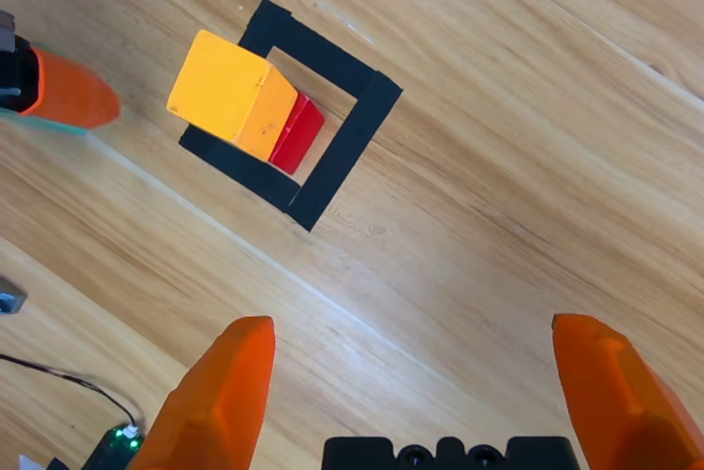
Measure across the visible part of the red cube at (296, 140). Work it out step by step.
Real size ≈ 4.1 cm
Edges: (283, 169), (313, 103)
Size in pixels = √((313 - 283)² + (169 - 103)²) = 72 px
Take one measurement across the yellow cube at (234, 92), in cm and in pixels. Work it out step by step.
Real size ≈ 4.0 cm
Edges: (213, 135), (254, 55)
Size in pixels = √((254 - 213)² + (135 - 55)²) = 90 px
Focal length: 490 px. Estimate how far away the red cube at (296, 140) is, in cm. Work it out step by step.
Depth = focal length × real size / size in pixels = 490 × 4.1 / 72 = 27.9 cm
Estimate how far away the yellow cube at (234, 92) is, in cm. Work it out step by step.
Depth = focal length × real size / size in pixels = 490 × 4.0 / 90 = 21.8 cm
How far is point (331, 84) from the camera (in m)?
0.292
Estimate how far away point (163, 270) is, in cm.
31.2
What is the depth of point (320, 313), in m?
0.305
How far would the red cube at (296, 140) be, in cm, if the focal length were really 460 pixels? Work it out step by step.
Depth = focal length × real size / size in pixels = 460 × 4.1 / 72 = 26.2 cm
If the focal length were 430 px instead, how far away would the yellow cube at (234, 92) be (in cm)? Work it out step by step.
Depth = focal length × real size / size in pixels = 430 × 4.0 / 90 = 19.1 cm
